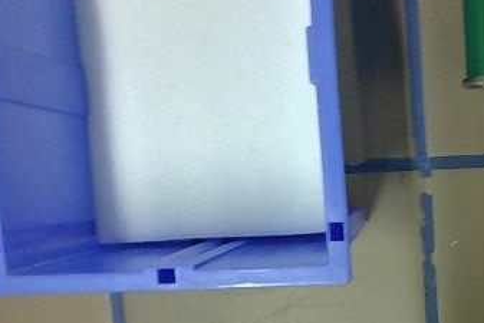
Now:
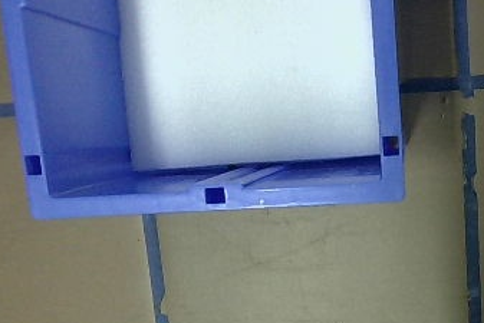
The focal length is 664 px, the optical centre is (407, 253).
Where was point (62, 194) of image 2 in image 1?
[19, 271]
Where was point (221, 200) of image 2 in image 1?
[172, 280]
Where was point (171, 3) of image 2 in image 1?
[141, 87]
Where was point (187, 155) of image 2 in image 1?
[151, 229]
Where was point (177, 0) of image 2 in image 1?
[146, 84]
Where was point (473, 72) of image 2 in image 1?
[430, 154]
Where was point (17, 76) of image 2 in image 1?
out of view
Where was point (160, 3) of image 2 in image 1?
[130, 87]
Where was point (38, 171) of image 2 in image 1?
out of view
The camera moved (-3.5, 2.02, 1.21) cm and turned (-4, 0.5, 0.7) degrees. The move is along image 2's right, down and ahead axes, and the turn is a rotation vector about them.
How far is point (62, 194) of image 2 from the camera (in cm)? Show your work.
Match in image 1: (19, 271)
Lens distortion: small
Without the rotation = (19, 271) rotated by (4, -0.5, -0.7) degrees = (11, 229)
Shift in x = 11 - 62 = -51 px
Pixels from centre = 11 - 407 = -396 px
Depth = (focal length · move right - pixels from centre · move ahead) / shift = (664 · (-3.5) - (-396) · 1.21) / (-51) = (-2324 - (-479.16)) / (-51) = -1844.84 / (-51) = 36.2 cm
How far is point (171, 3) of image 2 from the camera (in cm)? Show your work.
Match in image 1: (141, 87)
Lens distortion: small
Without the rotation = (141, 87) rotated by (4, -0.5, -0.7) degrees = (126, 40)
Shift in x = 126 - 171 = -45 px
Pixels from centre = 126 - 407 = -281 px
Depth = (focal length · move right - pixels from centre · move ahead) / shift = (664 · (-3.5) - (-281) · 1.21) / (-45) = (-2324 - (-340.01)) / (-45) = -1983.99 / (-45) = 44.1 cm
